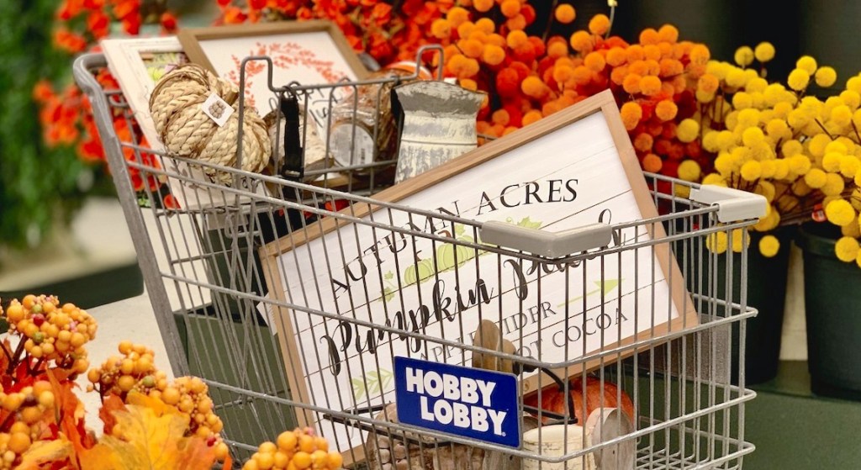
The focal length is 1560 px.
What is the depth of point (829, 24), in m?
2.224
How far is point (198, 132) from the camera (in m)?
1.902
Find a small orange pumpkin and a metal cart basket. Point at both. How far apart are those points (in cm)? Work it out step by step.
Small orange pumpkin: pixel (576, 392), depth ≈ 185.8 cm
Metal cart basket: pixel (312, 333), depth ≈ 183.9 cm
Offset across the image ≈ 32.0 cm
Depth offset = 185.8 − 183.9 = 1.9 cm
Straight-line distance = √(offset across the image² + depth offset²) = √(32.0² + 1.9²) = 32.1 cm
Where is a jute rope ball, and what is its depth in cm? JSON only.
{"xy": [202, 128], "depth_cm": 190.6}
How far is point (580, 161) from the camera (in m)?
1.843
